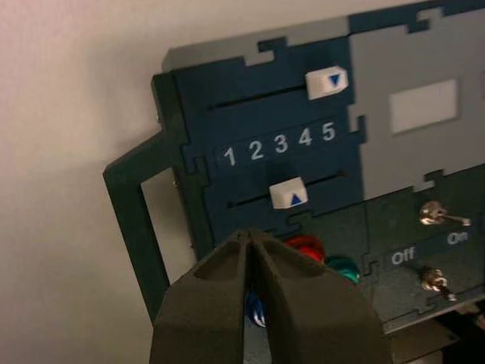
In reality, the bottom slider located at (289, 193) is two centimetres wide.
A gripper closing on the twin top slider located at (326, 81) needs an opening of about two centimetres.
